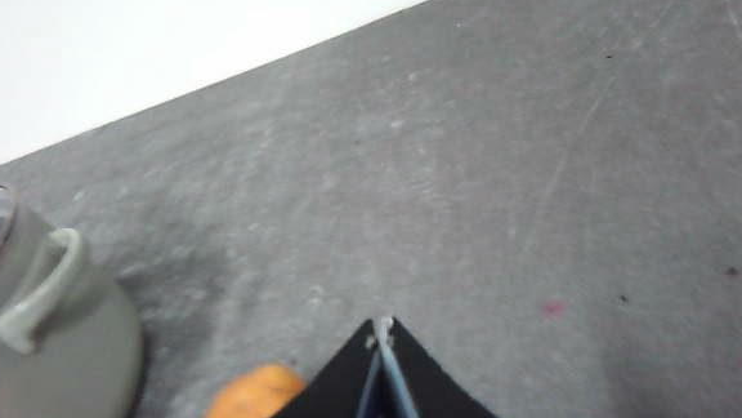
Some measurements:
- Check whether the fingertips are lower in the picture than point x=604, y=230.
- yes
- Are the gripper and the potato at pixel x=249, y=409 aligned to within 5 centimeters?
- no
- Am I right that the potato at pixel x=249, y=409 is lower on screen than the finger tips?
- yes
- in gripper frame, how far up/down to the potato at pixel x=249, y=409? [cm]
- 10.6 centimeters down
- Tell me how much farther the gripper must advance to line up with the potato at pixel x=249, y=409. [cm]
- 10.5 centimeters
